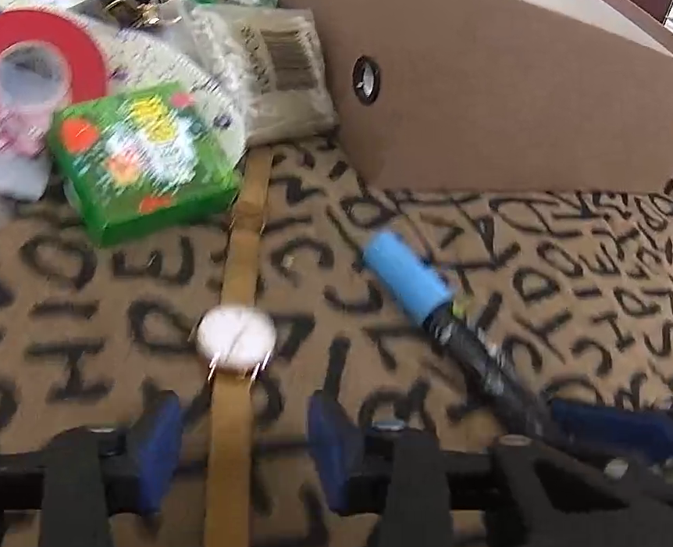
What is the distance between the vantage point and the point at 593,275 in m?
0.308

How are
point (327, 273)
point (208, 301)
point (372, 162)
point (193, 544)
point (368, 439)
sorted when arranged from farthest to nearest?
point (372, 162) > point (327, 273) > point (208, 301) > point (193, 544) > point (368, 439)

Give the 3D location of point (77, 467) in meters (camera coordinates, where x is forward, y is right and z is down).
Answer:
(0.081, -0.040, 0.031)

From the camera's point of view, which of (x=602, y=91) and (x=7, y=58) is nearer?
(x=7, y=58)

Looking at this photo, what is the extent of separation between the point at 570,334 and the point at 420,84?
0.135 m

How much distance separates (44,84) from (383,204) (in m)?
0.171

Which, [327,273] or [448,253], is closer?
[327,273]

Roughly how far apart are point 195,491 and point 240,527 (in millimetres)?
17

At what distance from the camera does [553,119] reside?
0.999 ft

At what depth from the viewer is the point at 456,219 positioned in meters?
0.297

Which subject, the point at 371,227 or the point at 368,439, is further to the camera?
the point at 371,227

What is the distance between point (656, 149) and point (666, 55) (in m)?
0.097

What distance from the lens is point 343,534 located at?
15.5 cm

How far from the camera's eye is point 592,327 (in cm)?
27.2

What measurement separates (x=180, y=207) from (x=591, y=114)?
24.6 centimetres

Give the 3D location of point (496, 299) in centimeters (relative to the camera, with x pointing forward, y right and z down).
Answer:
(26.0, 7.4, 1.2)

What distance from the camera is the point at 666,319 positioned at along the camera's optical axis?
30.2 centimetres

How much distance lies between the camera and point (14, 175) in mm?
209

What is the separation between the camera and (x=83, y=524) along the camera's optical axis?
0.218 ft

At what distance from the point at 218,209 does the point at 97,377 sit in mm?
95

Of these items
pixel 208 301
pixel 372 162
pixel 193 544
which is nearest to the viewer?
pixel 193 544

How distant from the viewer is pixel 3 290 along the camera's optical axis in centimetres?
17.7

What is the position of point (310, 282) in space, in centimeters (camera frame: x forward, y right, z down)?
(22.8, -1.0, 0.4)
